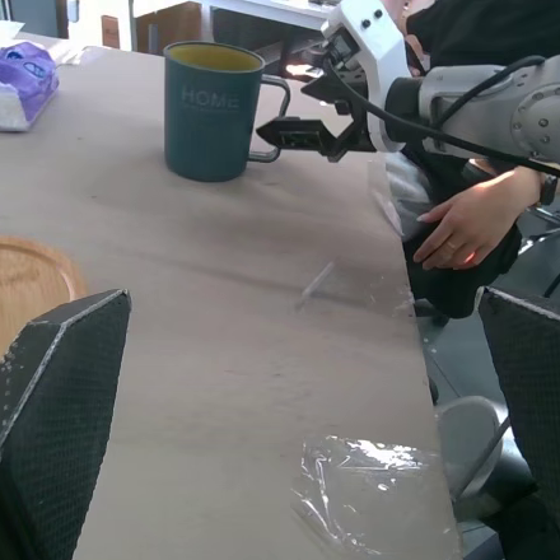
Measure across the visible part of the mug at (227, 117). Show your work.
Real size ≈ 10.9 cm
Endpoints: (227, 46), (227, 180)
Size in the image = 180 - 46 = 134 px
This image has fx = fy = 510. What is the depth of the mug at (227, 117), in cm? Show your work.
Depth = focal length * real size / size in the image = 510 * 10.9 / 134 = 41.5 cm
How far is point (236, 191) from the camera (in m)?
0.42
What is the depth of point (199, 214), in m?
0.39
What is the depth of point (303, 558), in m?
0.20
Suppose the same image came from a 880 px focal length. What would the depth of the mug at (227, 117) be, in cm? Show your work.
Depth = focal length * real size / size in the image = 880 * 10.9 / 134 = 71.6 cm
